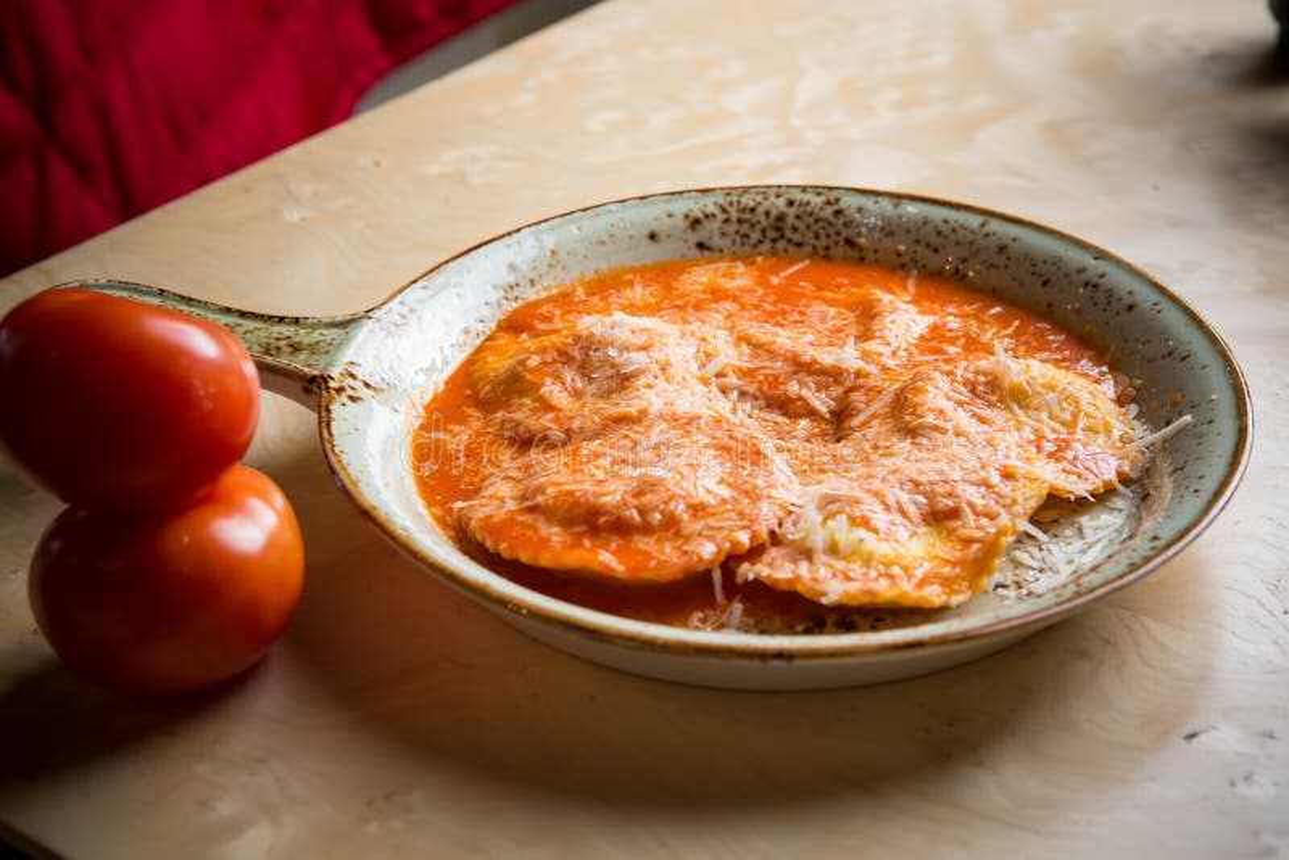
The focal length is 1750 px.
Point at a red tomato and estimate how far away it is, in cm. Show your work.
Pixel: (169, 585)
Edge pixels: (37, 620), (302, 549)
Span in the image = sqrt((302 - 37)^2 + (620 - 549)^2) = 274 px
True span ≈ 5.7 cm
Distance = focal length * true span / span in the image = 1750 * 5.7 / 274 = 36.4 cm
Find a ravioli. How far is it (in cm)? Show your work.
Pixel: (772, 430)
Edge pixels: (429, 421), (1135, 425)
Span in the image = sqrt((1135 - 429)^2 + (425 - 421)^2) = 706 px
True span ≈ 17.3 cm
Distance = focal length * true span / span in the image = 1750 * 17.3 / 706 = 42.9 cm
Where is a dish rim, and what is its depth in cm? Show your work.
Pixel: (790, 641)
Edge pixels: (364, 512), (1247, 454)
Span in the image = sqrt((1247 - 364)^2 + (512 - 454)^2) = 885 px
True span ≈ 17.3 cm
Distance = focal length * true span / span in the image = 1750 * 17.3 / 885 = 34.2 cm
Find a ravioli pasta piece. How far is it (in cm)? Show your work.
Pixel: (946, 482)
Edge pixels: (769, 585), (1104, 392)
Span in the image = sqrt((1104 - 769)^2 + (585 - 392)^2) = 387 px
True span ≈ 8.9 cm
Distance = focal length * true span / span in the image = 1750 * 8.9 / 387 = 40.2 cm
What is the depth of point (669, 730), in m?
0.369
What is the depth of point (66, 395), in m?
0.352
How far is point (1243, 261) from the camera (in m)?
0.548
